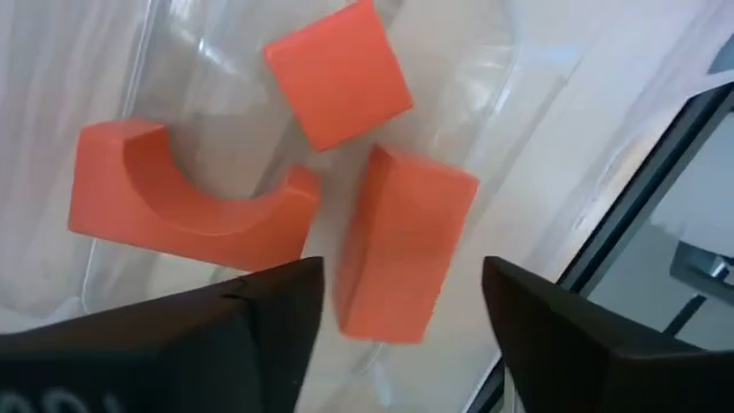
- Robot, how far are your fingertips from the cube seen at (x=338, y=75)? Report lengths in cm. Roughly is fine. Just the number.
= 6
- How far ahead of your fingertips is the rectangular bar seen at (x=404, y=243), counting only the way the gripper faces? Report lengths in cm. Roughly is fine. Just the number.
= 1
